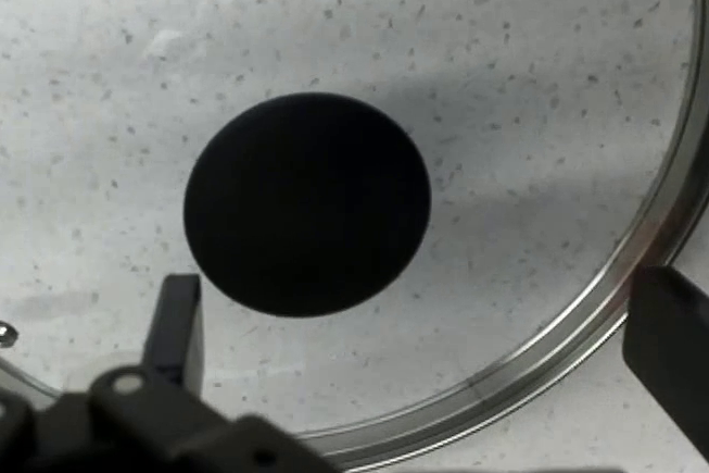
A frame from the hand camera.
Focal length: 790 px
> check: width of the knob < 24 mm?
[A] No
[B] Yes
[A]
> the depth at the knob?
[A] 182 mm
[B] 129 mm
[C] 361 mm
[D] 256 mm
[A]
